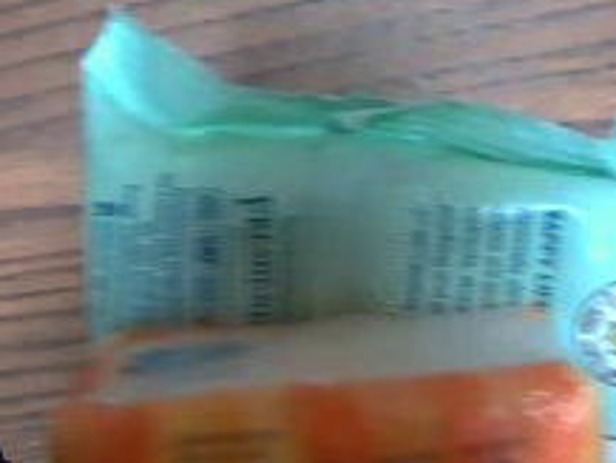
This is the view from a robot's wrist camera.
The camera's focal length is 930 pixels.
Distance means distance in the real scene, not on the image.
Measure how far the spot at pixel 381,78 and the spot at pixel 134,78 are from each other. 11 cm
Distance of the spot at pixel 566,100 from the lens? 21 cm
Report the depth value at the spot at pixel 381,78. 22 cm
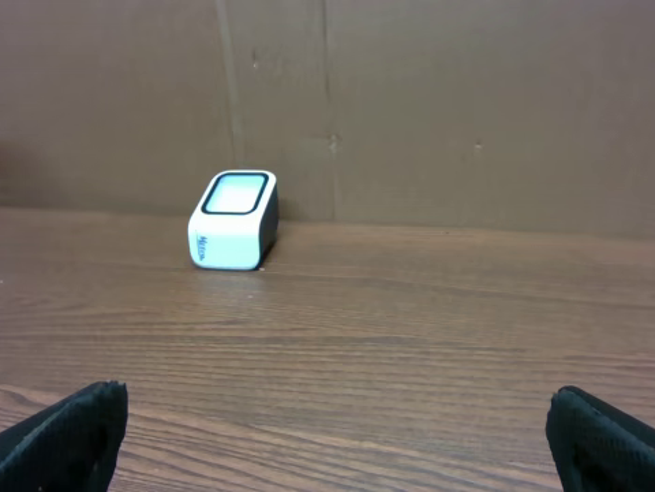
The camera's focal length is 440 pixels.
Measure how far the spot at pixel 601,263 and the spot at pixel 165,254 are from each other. 53 cm
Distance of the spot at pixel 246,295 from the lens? 48 cm
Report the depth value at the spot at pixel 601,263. 50 cm
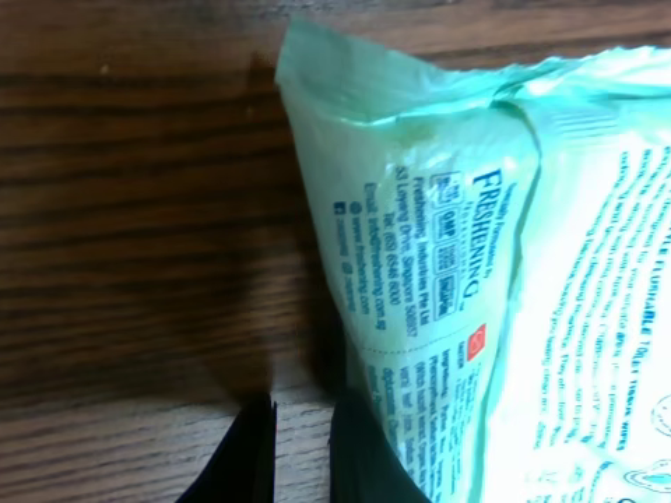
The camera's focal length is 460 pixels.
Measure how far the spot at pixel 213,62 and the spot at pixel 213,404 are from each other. 7 cm
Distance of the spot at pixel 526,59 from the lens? 9 cm
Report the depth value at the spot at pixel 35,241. 7 cm
